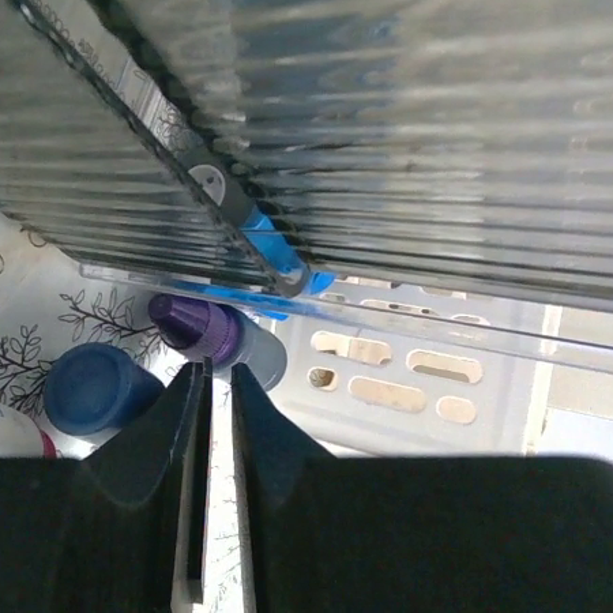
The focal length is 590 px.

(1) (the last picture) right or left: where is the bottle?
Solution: Left.
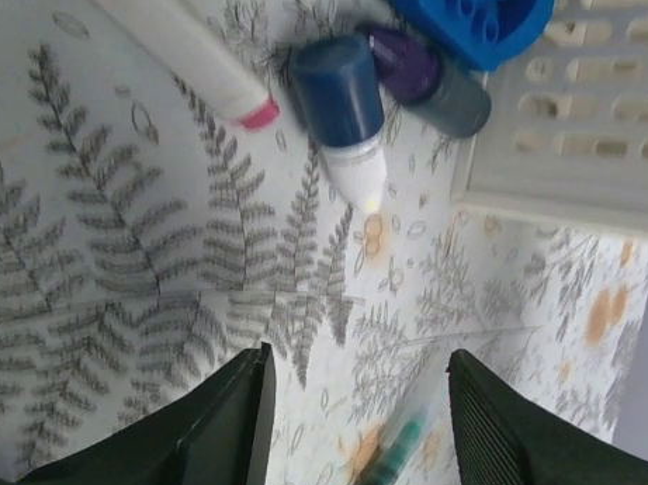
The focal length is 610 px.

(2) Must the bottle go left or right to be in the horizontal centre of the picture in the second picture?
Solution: Left.
